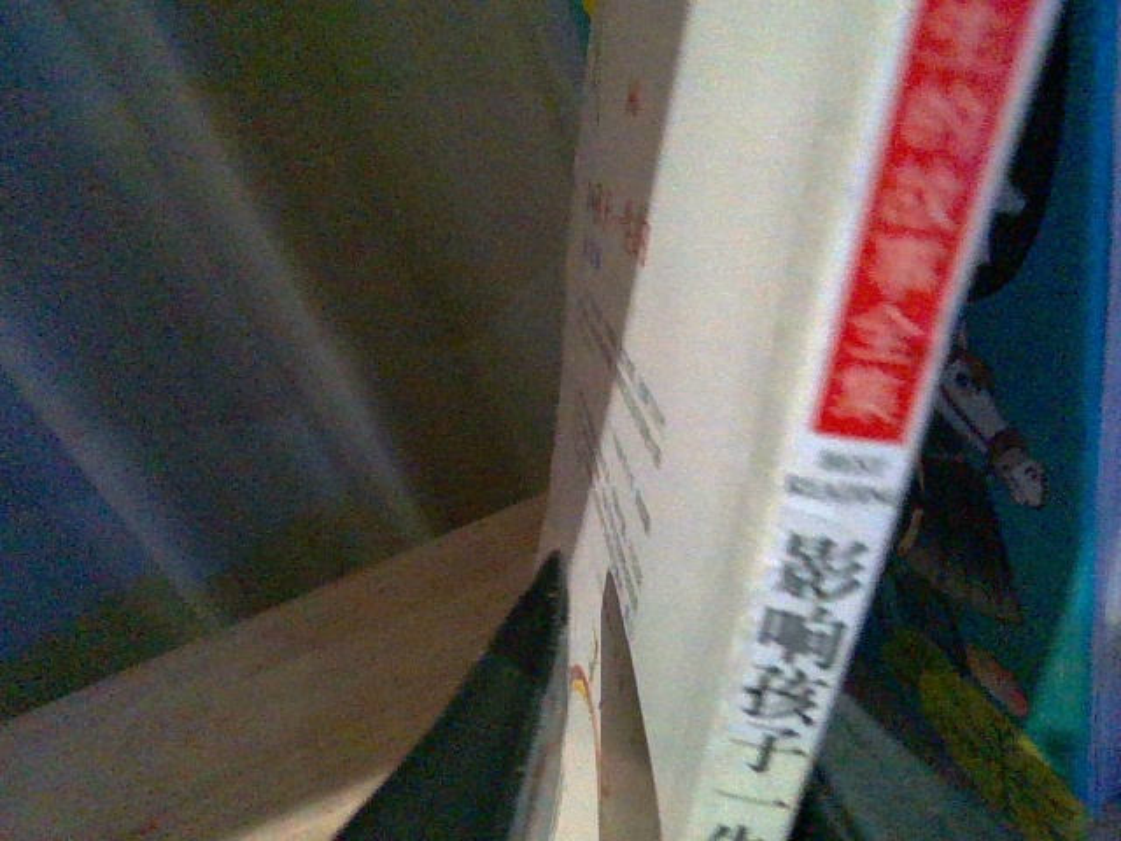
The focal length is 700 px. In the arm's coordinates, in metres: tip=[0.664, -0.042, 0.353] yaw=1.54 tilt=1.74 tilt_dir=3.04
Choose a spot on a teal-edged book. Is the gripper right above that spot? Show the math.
Teal-edged book: at (1008, 528)
Going straight down, the gripper lands at: (621, 577)
Offset right in the image ~ 0.061 m
Offset up in the image ~ 0.011 m
Image right, in the arm's axes = (cos(yaw), sin(yaw)) = (cos(1.54), sin(1.54)) = (0.031, 1.000)
Image up, in the arm's axes = (-sin(yaw), cos(yaw)) = (-1.000, 0.031)
Move = offset right * image right + offset up * image up = 0.061 * (0.031, 1.000) + 0.011 * (-1.000, 0.031) = (-0.009, 0.061) m
Target = tip + move = (0.664, -0.042) + (-0.009, 0.061) = (0.655, 0.019) m
Distance to move = sqrt((-0.009)**2 + 0.061**2) = 0.062 m
Lined up (within 0.02 m)? 0.062 >= 0.02, so no
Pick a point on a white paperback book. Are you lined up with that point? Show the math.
White paperback book: at (736, 351)
Going straight down, the gripper lands at: (621, 577)
Offset right in the image ~ 0.020 m
Offset up in the image ~ -0.029 m (as if seen from straight overhead; perspective puts the point's pixel above the landing spot)
Image right, in the arm's axes = (cos(yaw), sin(yaw)) = (cos(1.54), sin(1.54)) = (0.031, 1.000)
Image up, in the arm's axes = (-sin(yaw), cos(yaw)) = (-1.000, 0.031)
Move = offset right * image right + offset up * image up = 0.020 * (0.031, 1.000) + (-0.029) * (-1.000, 0.031) = (0.030, 0.019) m
Target = tip + move = (0.664, -0.042) + (0.030, 0.019) = (0.694, -0.023) m
Distance to move = sqrt(0.030**2 + 0.019**2) = 0.036 m
Lined up (within 0.02 m)? 0.036 >= 0.02, so no
